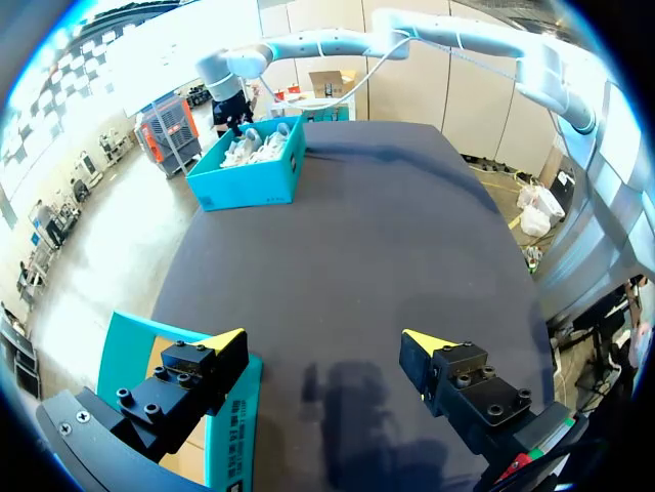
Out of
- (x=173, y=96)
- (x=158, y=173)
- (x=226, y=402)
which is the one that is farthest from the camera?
(x=158, y=173)

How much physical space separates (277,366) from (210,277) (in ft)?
0.879

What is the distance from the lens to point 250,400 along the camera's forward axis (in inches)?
10.67

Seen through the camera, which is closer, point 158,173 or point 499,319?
point 499,319

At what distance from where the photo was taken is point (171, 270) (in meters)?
0.485

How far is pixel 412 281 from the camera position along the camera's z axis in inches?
16.21

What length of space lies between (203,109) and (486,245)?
6.964 metres

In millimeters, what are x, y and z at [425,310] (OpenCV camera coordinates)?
(191, 112, 372)

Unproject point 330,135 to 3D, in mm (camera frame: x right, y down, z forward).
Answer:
(21, -501, 847)

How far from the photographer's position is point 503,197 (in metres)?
1.662

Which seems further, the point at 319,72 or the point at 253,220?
the point at 319,72

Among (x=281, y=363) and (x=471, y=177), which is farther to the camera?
(x=471, y=177)

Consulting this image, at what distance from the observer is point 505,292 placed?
14.19 inches

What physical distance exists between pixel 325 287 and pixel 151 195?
3426mm

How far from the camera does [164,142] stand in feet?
6.970

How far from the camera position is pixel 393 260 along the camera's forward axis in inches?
17.55

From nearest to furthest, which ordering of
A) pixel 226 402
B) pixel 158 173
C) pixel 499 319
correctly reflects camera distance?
pixel 226 402 → pixel 499 319 → pixel 158 173

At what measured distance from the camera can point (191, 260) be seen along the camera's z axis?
0.497 meters

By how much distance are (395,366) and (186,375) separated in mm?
345

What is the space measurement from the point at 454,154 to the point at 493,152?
6.587ft

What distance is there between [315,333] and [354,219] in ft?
0.947

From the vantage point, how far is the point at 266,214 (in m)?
0.568

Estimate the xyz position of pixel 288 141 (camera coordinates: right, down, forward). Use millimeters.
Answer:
(-102, -300, 537)
